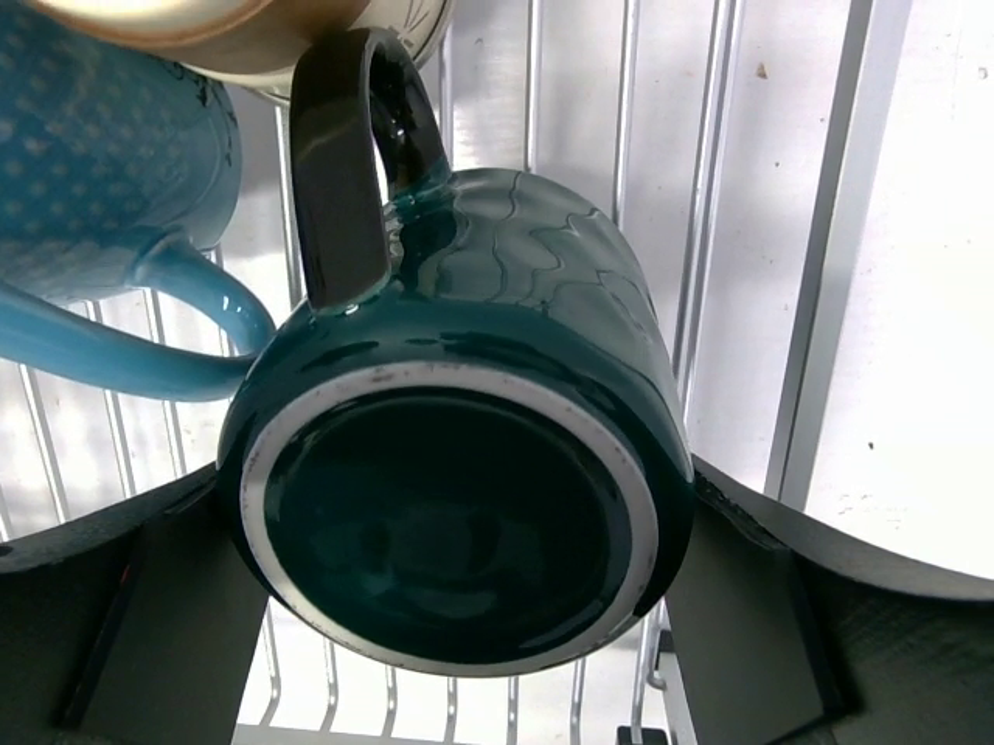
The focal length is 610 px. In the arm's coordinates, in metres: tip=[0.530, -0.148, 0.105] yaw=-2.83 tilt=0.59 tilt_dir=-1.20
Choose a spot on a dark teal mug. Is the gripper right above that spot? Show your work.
Dark teal mug: pixel (466, 512)
Where the gripper would land: (470, 448)
Gap right in the image ≈ 0.004 m
Gap up in the image ≈ 0.012 m (as if seen from straight overhead; perspective puts the point's pixel below the landing spot)
Image right, in the arm's axes = (cos(yaw), sin(yaw)) = (cos(-2.83), sin(-2.83)) = (-0.952, -0.307)
Image up, in the arm's axes = (-sin(yaw), cos(yaw)) = (0.307, -0.952)
Move = gap right * image right + gap up * image up = 0.004 * (-0.952, -0.307) + 0.012 * (0.307, -0.952) = (0.000, -0.013) m
Target = tip + move = (0.530, -0.148) + (0.000, -0.013) = (0.530, -0.161) m
Length of the move = sqrt(0.000^2 + (-0.013)^2) = 0.013 m
Lined up (within 0.02 m)? 0.013 < 0.02, so yes
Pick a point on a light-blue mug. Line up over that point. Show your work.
Light-blue mug: pixel (92, 157)
Where the gripper would land: (470, 448)
Gap right in the image ≈ -0.075 m
Gap up in the image ≈ 0.066 m
Image right, in the arm's axes = (cos(yaw), sin(yaw)) = (cos(-2.83), sin(-2.83)) = (-0.952, -0.307)
Image up, in the arm's axes = (-sin(yaw), cos(yaw)) = (0.307, -0.952)
Move = gap right * image right + gap up * image up = -0.075 * (-0.952, -0.307) + 0.066 * (0.307, -0.952) = (0.092, -0.040) m
Target = tip + move = (0.530, -0.148) + (0.092, -0.040) = (0.622, -0.188) m
Length of the move = sqrt(0.092^2 + (-0.040)^2) = 0.100 m
Lined up before moving (within 0.02 m)? 0.100 >= 0.02, so no
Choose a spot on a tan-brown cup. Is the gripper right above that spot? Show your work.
Tan-brown cup: pixel (233, 30)
Where the gripper would land: (470, 448)
Gap right in the image ≈ -0.034 m
Gap up in the image ≈ 0.084 m
Image right, in the arm's axes = (cos(yaw), sin(yaw)) = (cos(-2.83), sin(-2.83)) = (-0.952, -0.307)
Image up, in the arm's axes = (-sin(yaw), cos(yaw)) = (0.307, -0.952)
Move = gap right * image right + gap up * image up = -0.034 * (-0.952, -0.307) + 0.084 * (0.307, -0.952) = (0.058, -0.070) m
Target = tip + move = (0.530, -0.148) + (0.058, -0.070) = (0.588, -0.218) m
Length of the move = sqrt(0.058^2 + (-0.070)^2) = 0.091 m
Lined up (within 0.02 m)? 0.091 >= 0.02, so no
